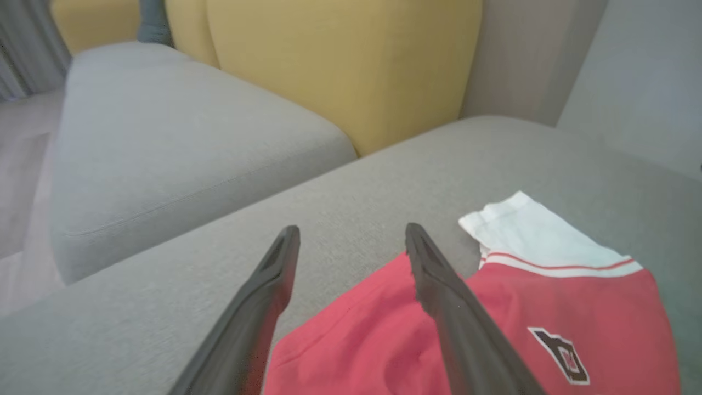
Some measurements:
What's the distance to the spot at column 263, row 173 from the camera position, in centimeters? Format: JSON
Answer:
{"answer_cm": 48.9}
